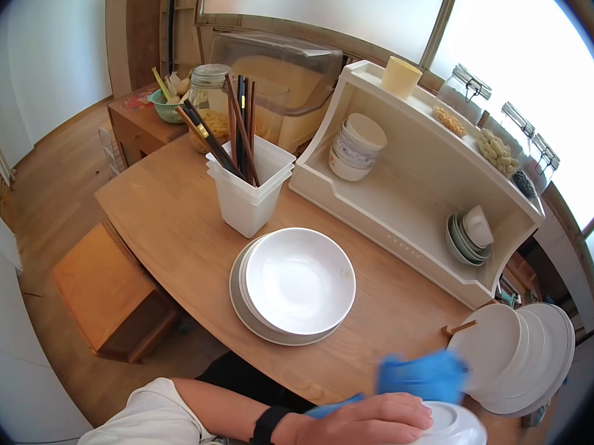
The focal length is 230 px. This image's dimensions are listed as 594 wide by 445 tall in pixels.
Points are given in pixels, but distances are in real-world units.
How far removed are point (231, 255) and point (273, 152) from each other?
0.191m

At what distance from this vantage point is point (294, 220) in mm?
464

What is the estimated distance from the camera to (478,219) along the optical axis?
1.303 ft

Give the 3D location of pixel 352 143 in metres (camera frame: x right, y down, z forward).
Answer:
(0.122, -0.171, 0.465)

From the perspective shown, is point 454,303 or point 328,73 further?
point 328,73

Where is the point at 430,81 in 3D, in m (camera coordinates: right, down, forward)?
(0.353, -0.362, 0.433)

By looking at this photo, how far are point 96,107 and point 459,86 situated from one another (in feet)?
10.437

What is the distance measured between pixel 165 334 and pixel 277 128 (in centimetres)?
89.6

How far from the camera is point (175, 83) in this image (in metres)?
0.674

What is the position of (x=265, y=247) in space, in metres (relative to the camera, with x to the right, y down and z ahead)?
(-0.041, 0.032, 0.294)

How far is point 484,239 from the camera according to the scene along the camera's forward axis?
1.327 feet

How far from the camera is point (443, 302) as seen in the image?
41.1 centimetres

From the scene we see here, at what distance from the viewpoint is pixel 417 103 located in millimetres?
399

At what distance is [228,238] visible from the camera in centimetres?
40.8

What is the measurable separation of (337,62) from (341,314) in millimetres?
549

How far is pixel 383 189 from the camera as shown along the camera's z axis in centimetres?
57.8

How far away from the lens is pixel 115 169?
3.706 feet

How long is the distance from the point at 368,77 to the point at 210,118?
1.249ft

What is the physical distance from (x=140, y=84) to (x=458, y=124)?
175.1 cm
